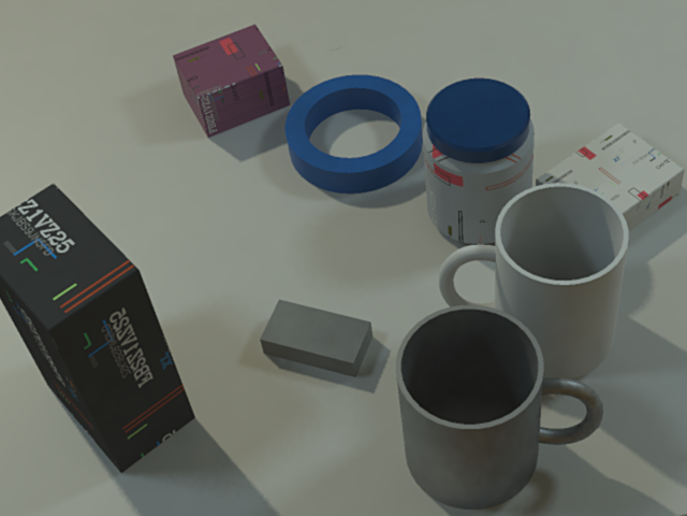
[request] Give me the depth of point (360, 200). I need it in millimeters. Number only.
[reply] 899
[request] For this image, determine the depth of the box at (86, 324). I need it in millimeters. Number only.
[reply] 662
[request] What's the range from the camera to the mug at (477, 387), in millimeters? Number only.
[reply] 773
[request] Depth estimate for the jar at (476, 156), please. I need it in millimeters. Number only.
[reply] 786
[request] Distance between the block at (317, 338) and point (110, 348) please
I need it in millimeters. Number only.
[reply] 164
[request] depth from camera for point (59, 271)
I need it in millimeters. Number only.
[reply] 669
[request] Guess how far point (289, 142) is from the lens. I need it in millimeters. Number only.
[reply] 911
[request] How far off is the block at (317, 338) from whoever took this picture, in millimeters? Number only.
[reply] 803
